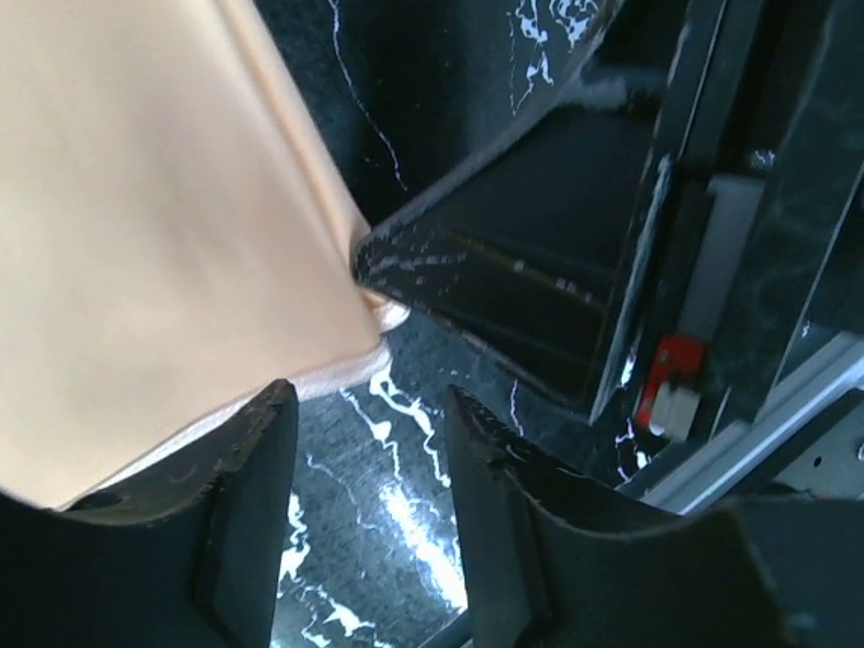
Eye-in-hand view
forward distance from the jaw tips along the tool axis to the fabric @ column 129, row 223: 0.037 m.
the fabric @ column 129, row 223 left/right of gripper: Left.
